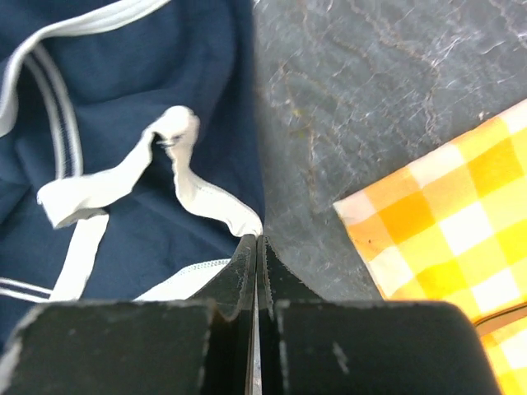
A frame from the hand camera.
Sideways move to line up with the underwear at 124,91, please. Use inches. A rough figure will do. left: 3 in
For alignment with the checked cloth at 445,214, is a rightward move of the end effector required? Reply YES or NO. YES
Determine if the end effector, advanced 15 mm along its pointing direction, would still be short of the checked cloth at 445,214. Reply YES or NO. YES
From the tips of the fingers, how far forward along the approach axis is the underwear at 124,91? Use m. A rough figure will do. approx. 0.07 m
